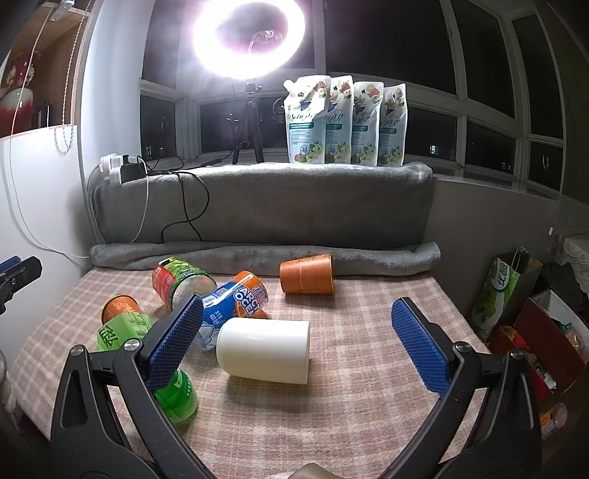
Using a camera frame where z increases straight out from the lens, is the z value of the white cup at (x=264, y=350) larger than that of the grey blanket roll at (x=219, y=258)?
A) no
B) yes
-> A
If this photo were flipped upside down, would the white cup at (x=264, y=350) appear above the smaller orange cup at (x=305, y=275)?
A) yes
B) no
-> A
